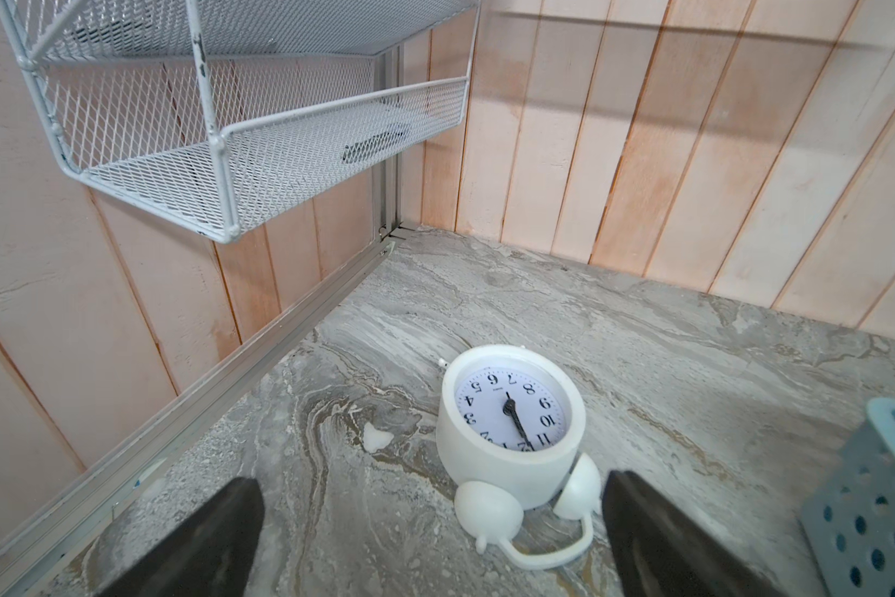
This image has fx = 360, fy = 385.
Query: What lateral offset separates the light blue basket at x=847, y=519 from the gripper's fingertips?
Result: Right by 7.9 inches
Query: What is the lateral distance, with direction, from the gripper tips to the white clock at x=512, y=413?
Result: Right by 1.9 inches
Query: how far in front of the tool tip is the light blue basket, along the approach
Result: 1.8 inches
